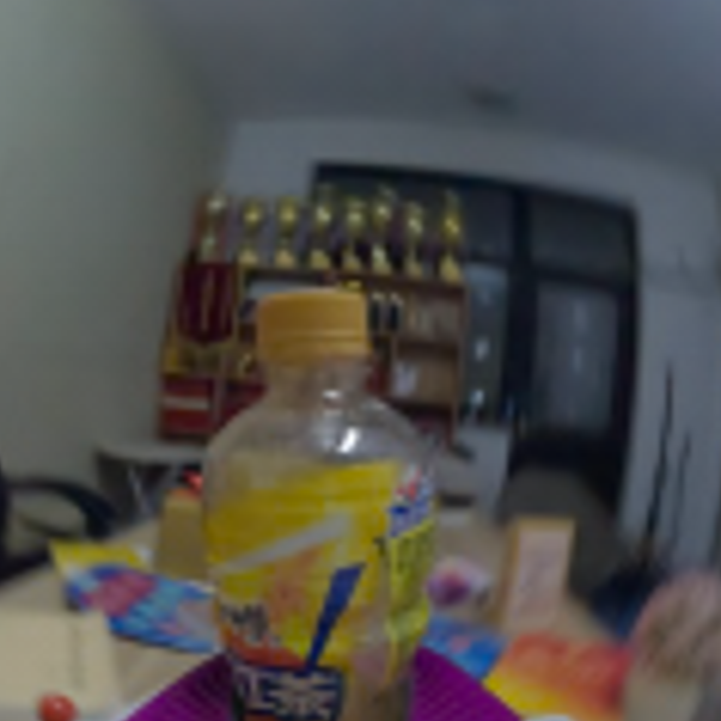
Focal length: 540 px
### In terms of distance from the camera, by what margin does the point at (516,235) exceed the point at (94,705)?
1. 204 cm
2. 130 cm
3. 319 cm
3

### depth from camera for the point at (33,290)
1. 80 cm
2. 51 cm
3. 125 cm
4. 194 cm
4

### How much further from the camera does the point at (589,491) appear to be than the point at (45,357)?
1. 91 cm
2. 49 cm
1

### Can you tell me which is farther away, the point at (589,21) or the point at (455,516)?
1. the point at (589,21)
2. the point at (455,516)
1

